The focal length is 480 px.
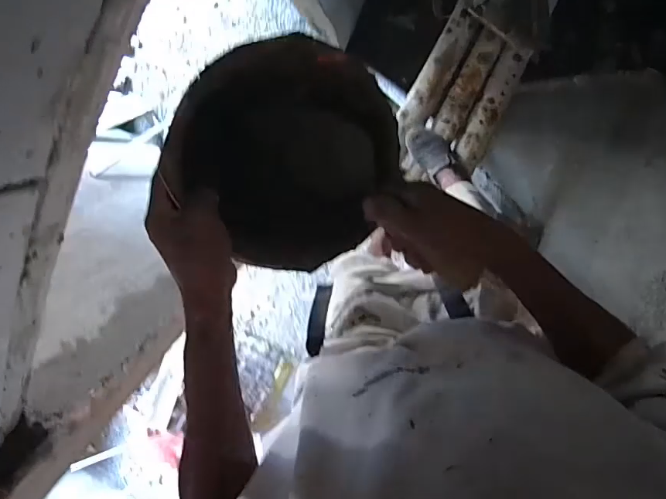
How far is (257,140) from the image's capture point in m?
0.425

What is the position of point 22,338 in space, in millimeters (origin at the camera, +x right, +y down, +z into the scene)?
(-428, 134, 557)

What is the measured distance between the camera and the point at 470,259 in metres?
0.425

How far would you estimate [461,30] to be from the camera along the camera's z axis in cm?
127.8

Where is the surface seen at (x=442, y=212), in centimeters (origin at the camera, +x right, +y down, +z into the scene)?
(10.1, -3.3, 43.2)

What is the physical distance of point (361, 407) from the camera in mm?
357

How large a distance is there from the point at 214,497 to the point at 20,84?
0.401 meters

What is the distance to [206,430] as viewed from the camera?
1.205 feet

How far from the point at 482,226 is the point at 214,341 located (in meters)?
0.251

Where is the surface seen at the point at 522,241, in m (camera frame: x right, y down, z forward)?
(0.169, -0.005, 0.400)

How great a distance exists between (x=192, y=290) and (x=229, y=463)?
154mm

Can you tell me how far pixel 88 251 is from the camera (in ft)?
4.256

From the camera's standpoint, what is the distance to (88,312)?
1056 mm

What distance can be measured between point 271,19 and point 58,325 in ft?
8.175

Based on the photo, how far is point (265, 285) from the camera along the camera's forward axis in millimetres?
3093

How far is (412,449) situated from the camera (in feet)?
0.920
